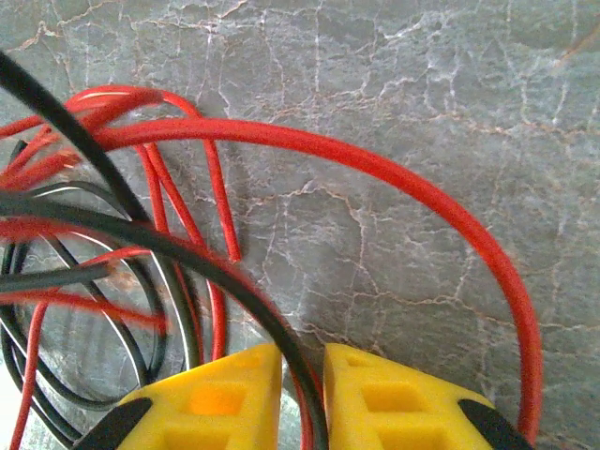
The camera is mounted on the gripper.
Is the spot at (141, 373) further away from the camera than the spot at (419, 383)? Yes.
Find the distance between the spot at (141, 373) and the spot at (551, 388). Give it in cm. 11.2cm.
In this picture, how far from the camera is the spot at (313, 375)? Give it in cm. 8.8cm.
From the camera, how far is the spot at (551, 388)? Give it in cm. 7.4cm.
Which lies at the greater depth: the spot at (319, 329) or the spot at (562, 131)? The spot at (319, 329).
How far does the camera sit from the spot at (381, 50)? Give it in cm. 8.9cm.
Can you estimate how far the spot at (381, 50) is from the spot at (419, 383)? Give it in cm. 7.5cm.
